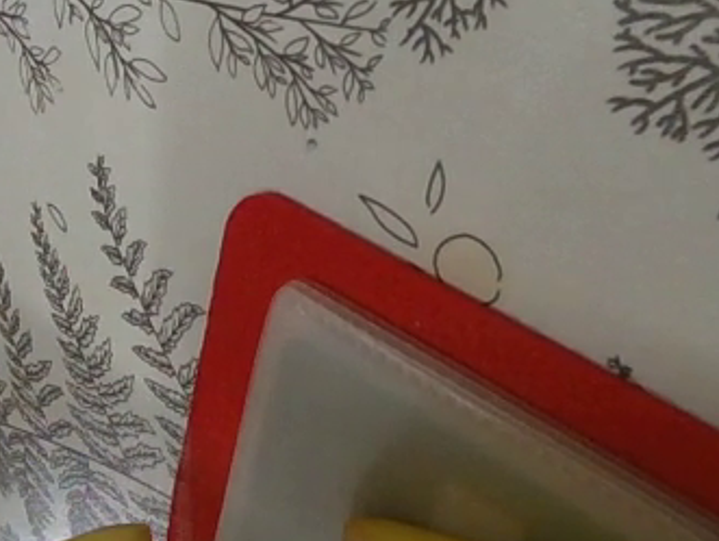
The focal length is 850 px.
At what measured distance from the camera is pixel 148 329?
118 mm

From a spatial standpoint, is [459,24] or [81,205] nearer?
[459,24]

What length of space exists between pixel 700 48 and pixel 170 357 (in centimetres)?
7.7

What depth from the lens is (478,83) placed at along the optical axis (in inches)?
3.05

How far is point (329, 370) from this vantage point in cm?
9.6

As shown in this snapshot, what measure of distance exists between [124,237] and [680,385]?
2.85 inches

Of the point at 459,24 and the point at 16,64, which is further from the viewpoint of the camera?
the point at 16,64

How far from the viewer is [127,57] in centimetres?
10.4

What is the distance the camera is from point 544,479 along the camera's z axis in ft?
0.267

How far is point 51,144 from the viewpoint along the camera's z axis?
0.119m

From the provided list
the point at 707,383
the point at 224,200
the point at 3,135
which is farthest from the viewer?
the point at 3,135

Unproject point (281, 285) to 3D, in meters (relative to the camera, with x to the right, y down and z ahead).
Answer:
(-0.009, 0.002, 0.099)

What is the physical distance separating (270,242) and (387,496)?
0.102 feet

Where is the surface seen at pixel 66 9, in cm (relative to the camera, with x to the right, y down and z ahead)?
(-3.9, -3.5, 10.8)

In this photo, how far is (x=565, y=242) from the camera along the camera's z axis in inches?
3.06

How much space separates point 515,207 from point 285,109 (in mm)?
28

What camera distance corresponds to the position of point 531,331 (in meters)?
0.082

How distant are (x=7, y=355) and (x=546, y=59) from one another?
0.111 metres

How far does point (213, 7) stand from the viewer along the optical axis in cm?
9.3

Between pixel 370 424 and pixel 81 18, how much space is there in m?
0.064

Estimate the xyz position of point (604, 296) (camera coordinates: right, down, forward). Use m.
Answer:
(0.021, 0.002, 0.077)

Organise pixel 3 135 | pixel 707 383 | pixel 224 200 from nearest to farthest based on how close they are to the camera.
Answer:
1. pixel 707 383
2. pixel 224 200
3. pixel 3 135
